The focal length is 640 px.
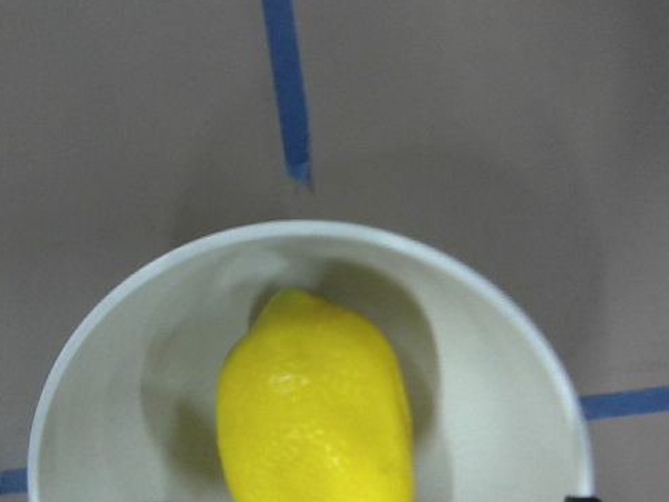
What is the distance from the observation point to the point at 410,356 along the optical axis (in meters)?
0.23

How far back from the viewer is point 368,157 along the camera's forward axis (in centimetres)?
21.8

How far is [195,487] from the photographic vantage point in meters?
0.23

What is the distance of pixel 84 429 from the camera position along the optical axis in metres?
0.19

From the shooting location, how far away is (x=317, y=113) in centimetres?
21.6

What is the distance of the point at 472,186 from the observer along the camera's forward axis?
219 millimetres

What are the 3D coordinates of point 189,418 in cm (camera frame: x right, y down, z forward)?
(-5.2, 6.0, 22.5)

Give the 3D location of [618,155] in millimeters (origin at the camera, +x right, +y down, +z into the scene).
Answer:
(94, -32, 217)

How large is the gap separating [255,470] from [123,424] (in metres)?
0.05

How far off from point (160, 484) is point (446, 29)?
0.589 feet

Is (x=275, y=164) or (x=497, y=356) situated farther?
(x=275, y=164)

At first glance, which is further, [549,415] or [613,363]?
[613,363]

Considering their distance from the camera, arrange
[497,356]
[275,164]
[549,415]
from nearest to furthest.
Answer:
[549,415] → [497,356] → [275,164]

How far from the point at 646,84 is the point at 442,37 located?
2.67 inches

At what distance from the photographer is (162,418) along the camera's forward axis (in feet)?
0.72

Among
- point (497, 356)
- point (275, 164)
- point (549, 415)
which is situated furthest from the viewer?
point (275, 164)

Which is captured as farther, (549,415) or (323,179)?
(323,179)

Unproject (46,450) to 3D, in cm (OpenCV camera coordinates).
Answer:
(-7.9, 5.4, 17.0)

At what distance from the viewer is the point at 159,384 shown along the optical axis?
21.9 centimetres

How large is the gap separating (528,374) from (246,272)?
0.10 m

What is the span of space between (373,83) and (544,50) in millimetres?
55

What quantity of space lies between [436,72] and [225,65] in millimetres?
69

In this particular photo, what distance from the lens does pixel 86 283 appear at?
0.753 feet
